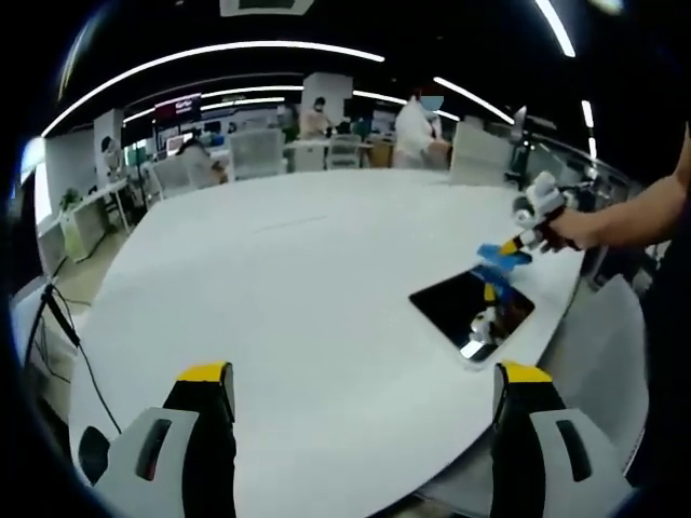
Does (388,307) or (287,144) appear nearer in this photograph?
(388,307)

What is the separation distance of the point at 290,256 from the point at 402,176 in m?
0.977

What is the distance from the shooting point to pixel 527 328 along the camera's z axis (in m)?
0.304

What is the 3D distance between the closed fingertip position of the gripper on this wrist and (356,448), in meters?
0.137

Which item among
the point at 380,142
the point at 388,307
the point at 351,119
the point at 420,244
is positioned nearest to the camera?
the point at 388,307

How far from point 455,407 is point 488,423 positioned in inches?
1.96

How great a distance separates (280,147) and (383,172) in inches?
42.20

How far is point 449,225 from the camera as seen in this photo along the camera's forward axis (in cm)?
65.2

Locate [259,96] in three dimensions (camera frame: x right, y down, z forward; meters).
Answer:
(-2.340, -4.010, 4.055)

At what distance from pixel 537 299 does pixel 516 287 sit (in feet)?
0.187

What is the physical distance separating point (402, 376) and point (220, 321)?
264 millimetres

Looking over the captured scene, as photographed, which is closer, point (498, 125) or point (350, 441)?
point (350, 441)

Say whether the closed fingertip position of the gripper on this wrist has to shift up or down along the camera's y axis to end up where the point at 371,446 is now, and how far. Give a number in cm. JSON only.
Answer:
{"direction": "down", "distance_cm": 12.9}

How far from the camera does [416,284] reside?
0.396 m

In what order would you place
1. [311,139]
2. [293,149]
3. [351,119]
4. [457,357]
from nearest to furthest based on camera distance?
[457,357]
[293,149]
[311,139]
[351,119]

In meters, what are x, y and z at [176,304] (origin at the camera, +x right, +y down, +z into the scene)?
(-0.309, 0.071, 0.298)

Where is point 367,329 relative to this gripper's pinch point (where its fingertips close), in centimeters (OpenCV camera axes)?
(1.7, 4.1, 18.2)

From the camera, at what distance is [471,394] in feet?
0.715

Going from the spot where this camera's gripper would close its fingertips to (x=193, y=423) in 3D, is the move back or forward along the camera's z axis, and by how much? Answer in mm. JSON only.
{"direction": "back", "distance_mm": 75}

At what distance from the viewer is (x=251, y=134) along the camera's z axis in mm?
1549

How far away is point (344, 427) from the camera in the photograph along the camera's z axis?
189 mm

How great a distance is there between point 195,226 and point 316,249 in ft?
1.353

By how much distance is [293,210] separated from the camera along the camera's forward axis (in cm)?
65.5

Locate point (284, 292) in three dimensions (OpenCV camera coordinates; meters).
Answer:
(-0.117, 0.048, 0.356)

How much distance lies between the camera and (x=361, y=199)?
77.9cm

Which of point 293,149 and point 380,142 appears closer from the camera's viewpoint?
point 293,149

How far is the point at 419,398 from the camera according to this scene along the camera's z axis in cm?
21.9
